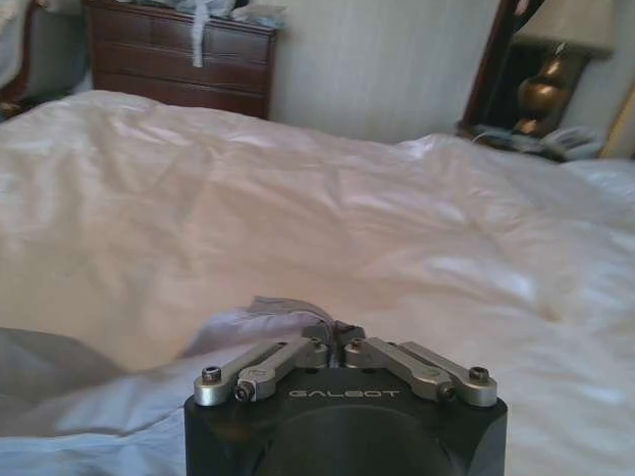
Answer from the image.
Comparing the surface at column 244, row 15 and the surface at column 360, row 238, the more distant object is the surface at column 244, row 15.
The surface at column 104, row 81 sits 2.56 meters from the camera.
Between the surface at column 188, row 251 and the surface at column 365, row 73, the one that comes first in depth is the surface at column 188, row 251.
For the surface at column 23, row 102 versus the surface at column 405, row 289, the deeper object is the surface at column 23, row 102.
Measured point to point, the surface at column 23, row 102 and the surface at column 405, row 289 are 2.83 meters apart.
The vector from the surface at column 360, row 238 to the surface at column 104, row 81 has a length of 2.58 meters.
